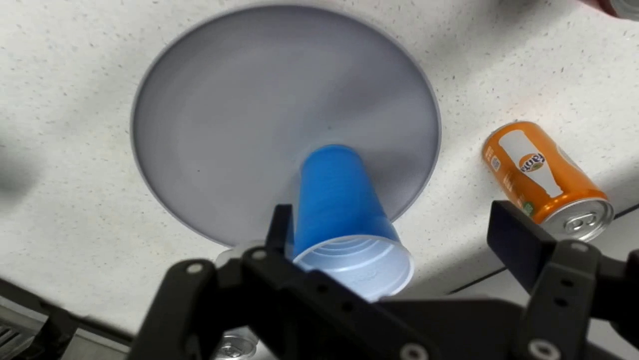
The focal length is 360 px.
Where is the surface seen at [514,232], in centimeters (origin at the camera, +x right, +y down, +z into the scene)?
(7.3, 2.2, 13.9)

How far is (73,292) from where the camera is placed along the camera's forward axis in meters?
0.45

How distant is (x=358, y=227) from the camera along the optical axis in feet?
0.78

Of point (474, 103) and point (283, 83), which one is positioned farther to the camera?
point (474, 103)

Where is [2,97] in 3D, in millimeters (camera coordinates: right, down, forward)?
(-248, -61, 283)

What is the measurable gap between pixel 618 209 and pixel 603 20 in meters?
0.25

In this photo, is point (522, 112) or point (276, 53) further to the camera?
point (522, 112)

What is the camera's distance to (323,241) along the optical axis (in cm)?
23.4

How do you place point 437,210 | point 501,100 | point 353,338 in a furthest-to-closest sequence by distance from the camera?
point 437,210 → point 501,100 → point 353,338

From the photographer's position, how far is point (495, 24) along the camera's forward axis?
274 mm

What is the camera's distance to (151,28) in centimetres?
25.9

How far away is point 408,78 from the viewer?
288 mm

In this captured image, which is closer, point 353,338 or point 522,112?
point 353,338

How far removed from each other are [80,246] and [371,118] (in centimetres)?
34.3

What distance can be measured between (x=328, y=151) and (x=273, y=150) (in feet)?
0.16

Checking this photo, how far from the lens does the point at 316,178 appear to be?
29.6 cm

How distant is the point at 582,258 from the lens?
4.11 inches

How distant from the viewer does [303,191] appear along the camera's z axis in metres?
0.30

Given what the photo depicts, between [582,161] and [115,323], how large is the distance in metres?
0.61

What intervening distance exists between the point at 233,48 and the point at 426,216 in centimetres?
26.8

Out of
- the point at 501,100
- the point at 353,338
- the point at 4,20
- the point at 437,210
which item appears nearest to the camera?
the point at 353,338

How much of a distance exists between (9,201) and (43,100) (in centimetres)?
13.3

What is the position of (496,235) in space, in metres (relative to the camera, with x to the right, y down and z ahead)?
(0.074, 0.025, 0.155)
